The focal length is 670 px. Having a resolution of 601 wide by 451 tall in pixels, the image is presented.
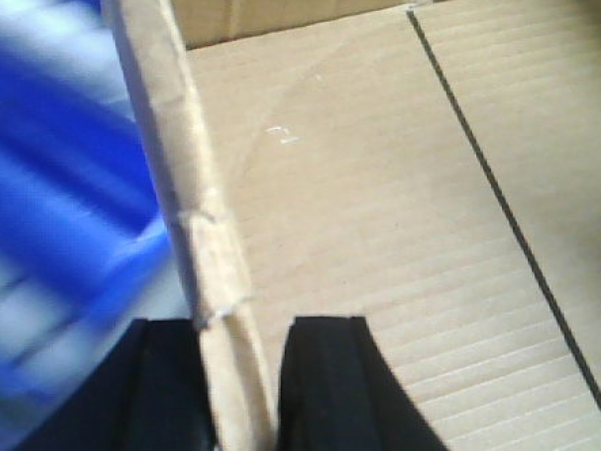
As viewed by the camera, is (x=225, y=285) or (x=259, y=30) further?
(x=259, y=30)

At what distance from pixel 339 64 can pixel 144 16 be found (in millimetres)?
251

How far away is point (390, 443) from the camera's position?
0.082 meters

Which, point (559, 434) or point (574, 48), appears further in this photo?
point (574, 48)

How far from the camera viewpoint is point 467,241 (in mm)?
314

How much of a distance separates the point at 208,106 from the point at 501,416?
186mm

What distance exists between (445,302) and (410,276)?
0.018 metres

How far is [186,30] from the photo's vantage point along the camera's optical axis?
0.316m

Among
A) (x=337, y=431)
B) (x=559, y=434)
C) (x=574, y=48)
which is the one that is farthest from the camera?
(x=574, y=48)

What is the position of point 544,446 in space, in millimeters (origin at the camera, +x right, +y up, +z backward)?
(96, -87, -287)

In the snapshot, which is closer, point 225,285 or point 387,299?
point 225,285

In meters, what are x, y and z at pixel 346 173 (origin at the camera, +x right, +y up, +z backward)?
(0.022, 0.025, -0.317)

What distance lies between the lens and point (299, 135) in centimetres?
32.0

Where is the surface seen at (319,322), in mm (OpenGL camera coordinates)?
(3, -15, -106)

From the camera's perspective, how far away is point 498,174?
0.328 meters

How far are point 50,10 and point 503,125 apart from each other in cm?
25.1

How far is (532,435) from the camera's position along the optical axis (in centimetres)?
28.8

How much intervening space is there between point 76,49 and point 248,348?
0.966 feet

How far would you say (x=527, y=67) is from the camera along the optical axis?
13.92 inches

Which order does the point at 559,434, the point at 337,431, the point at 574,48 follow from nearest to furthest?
the point at 337,431 → the point at 559,434 → the point at 574,48

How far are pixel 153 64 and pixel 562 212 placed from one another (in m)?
0.272

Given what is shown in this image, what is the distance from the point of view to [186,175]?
0.096 m

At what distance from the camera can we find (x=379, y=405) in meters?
0.089
